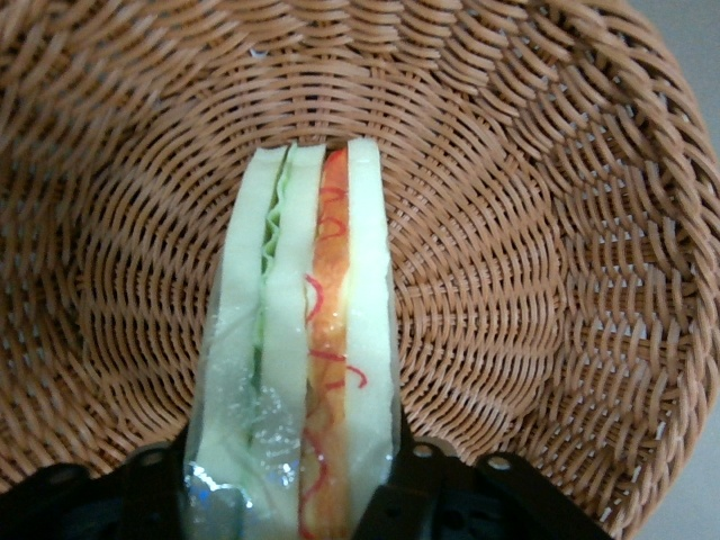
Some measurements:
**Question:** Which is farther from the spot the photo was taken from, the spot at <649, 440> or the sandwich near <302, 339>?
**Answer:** The spot at <649, 440>.

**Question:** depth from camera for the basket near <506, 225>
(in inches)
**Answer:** 7.2 inches.

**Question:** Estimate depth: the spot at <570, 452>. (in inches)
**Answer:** 7.5 inches.

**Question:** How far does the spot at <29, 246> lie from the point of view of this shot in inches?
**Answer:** 6.6 inches.

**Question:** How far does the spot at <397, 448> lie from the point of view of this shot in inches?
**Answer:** 4.4 inches.

